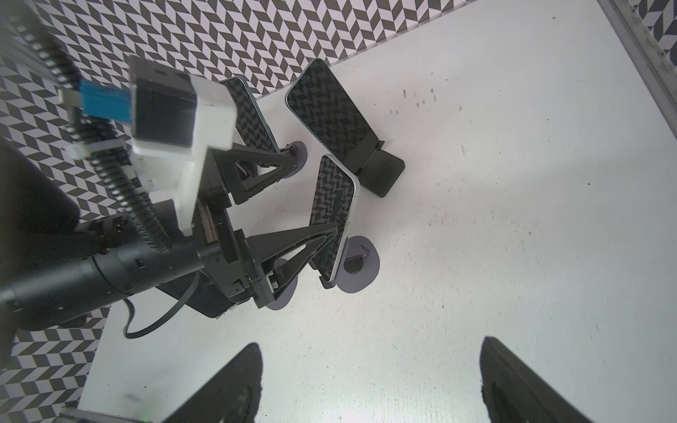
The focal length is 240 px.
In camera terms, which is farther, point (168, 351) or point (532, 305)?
point (168, 351)

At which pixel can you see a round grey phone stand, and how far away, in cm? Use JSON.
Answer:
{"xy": [360, 270], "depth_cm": 36.6}

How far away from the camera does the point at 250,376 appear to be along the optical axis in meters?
0.083

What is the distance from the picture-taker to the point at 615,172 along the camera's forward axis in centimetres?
28.3

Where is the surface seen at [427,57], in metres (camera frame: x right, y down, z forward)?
(0.130, -0.293, 0.451)

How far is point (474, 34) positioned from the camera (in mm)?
428

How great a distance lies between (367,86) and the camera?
48.9 centimetres

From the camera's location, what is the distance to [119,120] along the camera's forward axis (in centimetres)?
11.5

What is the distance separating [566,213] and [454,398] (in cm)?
25.0

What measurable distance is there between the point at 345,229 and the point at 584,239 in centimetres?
27.7

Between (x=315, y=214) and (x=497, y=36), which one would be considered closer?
(x=315, y=214)

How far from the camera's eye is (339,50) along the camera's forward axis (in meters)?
0.557

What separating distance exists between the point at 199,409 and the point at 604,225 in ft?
1.271

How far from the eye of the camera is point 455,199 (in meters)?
0.345

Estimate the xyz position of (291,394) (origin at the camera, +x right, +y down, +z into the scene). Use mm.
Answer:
(-102, 242, 347)

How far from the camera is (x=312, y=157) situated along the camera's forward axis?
1.591 feet

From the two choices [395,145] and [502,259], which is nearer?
[502,259]

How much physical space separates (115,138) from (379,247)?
0.302 m
